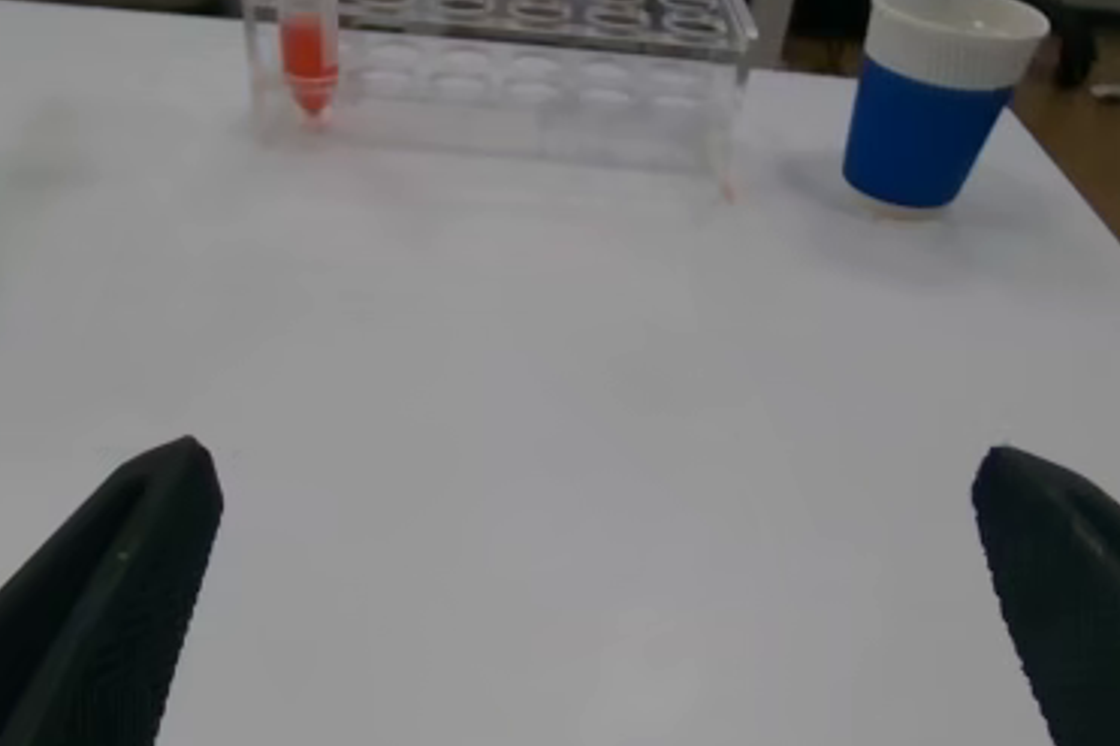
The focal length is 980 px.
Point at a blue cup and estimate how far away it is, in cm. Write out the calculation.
Pixel: (958, 37)
Opposite edges: (860, 84), (1000, 110)
Size in pixels = √((1000 − 860)² + (110 − 84)²) = 142 px
Physical size ≈ 6.3 cm
Distance = focal length × physical size / size in pixels = 980 × 6.3 / 142 = 43.5 cm
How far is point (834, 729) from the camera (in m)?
0.270
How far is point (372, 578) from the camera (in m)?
0.294
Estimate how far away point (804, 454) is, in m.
0.353
